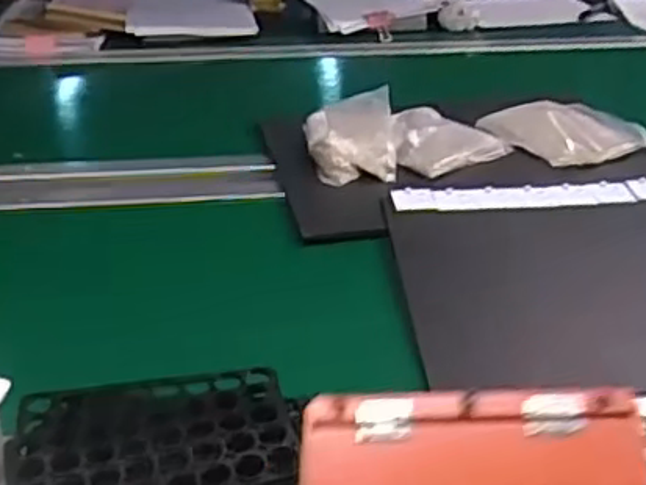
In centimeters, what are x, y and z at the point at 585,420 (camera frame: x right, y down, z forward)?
(12.7, 8.6, 44.0)

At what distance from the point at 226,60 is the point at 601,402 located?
120.1 centimetres

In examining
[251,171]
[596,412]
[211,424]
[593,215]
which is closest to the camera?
[596,412]

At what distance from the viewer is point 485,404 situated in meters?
0.460

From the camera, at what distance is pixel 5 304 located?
1.077 meters

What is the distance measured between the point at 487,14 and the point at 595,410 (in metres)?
1.310

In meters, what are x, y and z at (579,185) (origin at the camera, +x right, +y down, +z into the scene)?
(0.305, -0.068, 1.083)

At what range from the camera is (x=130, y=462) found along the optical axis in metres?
0.626

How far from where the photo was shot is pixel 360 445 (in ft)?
1.515

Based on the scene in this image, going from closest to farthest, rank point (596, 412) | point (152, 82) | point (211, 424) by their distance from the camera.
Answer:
point (596, 412)
point (211, 424)
point (152, 82)

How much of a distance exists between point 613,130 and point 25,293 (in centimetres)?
75.7

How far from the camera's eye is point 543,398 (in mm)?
453

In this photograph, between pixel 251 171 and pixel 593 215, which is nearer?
pixel 593 215

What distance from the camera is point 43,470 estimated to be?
2.054ft

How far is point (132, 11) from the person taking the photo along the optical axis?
5.370ft

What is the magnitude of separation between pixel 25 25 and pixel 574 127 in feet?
3.175

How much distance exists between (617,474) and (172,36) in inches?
51.95

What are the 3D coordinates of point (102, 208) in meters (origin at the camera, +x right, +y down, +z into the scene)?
(-0.251, -0.038, 1.047)

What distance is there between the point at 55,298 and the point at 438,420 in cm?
70.3

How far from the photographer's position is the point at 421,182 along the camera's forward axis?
42.97 inches

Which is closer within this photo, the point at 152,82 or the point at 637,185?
the point at 637,185

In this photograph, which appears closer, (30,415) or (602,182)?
(30,415)

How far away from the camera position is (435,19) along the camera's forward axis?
1.634m
